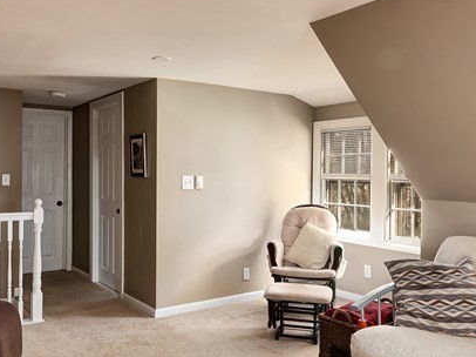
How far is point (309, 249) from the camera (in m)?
4.15
